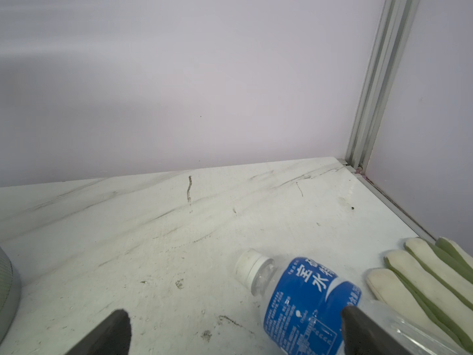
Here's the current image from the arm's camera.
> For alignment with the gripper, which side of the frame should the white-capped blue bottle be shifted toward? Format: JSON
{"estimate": "left"}
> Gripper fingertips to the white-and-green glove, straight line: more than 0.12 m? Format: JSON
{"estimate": true}
